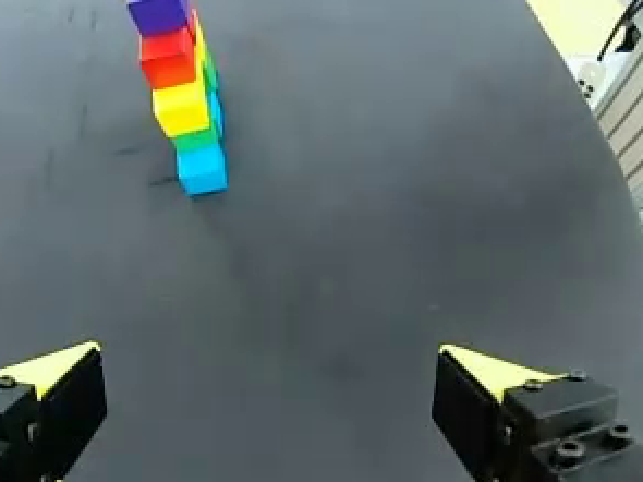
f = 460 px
Question: Nearer to camera: the blue cube at (199,164), or the yellow cube at (182,107)?
Answer: The yellow cube.

Question: In this image, is the red cube at (166,53) narrower than 1 centimetre?
Answer: No.

Question: Please tell me the depth of the red cube at (166,53) as seen from the camera. Roughly is fine. Write numbers in words.
Answer: Twenty-seven centimetres.

